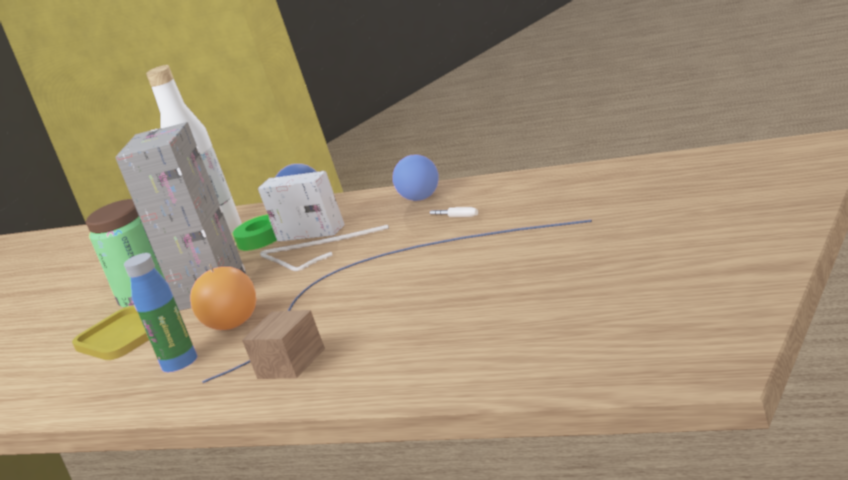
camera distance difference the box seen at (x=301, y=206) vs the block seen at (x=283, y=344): 1.2 ft
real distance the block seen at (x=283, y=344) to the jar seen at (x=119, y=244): 1.3 ft
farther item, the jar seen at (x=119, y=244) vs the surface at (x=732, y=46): the surface at (x=732, y=46)
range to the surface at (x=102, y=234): 6.2 ft
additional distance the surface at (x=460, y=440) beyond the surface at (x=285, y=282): 4.3 ft
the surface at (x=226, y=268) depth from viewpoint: 5.8 ft
